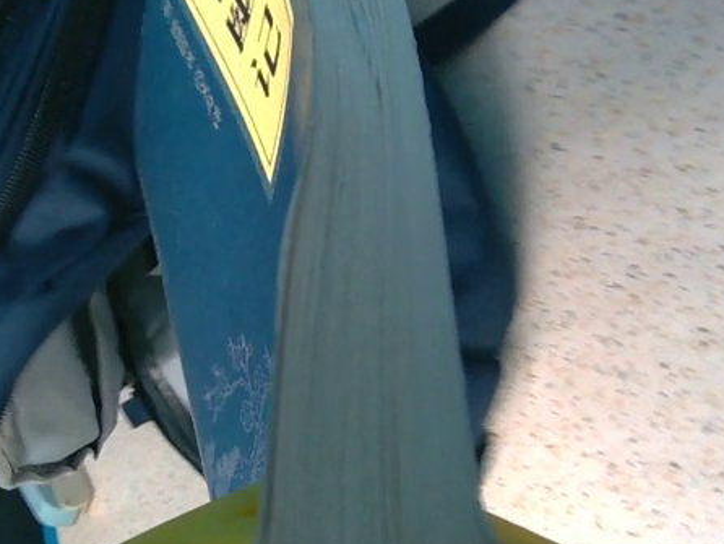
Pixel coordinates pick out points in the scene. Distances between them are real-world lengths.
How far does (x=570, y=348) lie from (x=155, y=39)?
8.56 inches

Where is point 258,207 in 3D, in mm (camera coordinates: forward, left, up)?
(117, 19, 12)

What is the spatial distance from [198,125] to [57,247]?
99mm

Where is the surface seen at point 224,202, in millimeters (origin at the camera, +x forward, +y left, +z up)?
(134, 29, 15)

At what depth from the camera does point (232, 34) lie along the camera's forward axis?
122 millimetres

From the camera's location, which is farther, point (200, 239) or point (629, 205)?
point (629, 205)

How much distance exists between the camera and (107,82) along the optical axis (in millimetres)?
211

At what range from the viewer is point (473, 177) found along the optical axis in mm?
302

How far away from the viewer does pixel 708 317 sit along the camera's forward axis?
9.98 inches

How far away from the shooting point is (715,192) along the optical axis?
0.25 meters

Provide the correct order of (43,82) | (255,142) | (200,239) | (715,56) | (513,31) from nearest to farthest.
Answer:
(255,142)
(200,239)
(43,82)
(715,56)
(513,31)

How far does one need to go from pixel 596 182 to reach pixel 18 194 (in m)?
0.23

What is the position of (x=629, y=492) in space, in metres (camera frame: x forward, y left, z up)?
(0.276, -0.114, -0.094)

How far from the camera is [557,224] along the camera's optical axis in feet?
0.97

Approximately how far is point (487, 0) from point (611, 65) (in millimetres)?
73

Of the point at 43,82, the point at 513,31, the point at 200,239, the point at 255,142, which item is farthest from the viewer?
the point at 513,31

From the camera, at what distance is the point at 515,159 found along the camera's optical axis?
307 mm

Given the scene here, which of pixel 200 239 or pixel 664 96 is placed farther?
pixel 664 96

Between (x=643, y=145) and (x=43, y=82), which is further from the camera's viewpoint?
(x=643, y=145)

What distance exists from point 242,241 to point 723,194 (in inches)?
8.03

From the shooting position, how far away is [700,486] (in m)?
0.26

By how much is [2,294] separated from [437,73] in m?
0.23

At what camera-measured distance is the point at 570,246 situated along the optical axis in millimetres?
291
